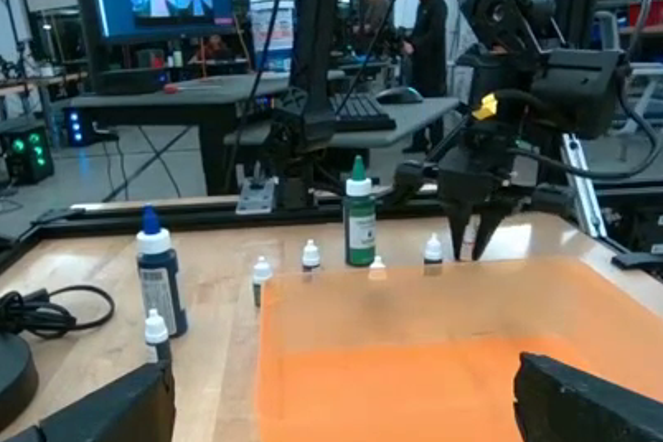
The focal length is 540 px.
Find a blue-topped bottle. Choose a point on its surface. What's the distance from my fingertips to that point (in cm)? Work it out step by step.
Where the fingertips would meet: pixel (341, 370), depth: about 11.0 cm
Blue-topped bottle: pixel (157, 254), depth: about 44.7 cm
Ahead = object depth - fingertip depth = 44.7 - 11.0 = 33.7 cm
Right of the fingertips: about -12.2 cm
Down from the fingertips: about -3.8 cm
Total distance = sqrt(ahead^2 + right^2 + down^2) = sqrt(33.7^2 + (-12.2)^2 + (-3.8)^2) = 36.0 cm
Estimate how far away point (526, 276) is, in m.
0.411
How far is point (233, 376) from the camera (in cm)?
41.2
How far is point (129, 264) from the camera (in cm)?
63.4
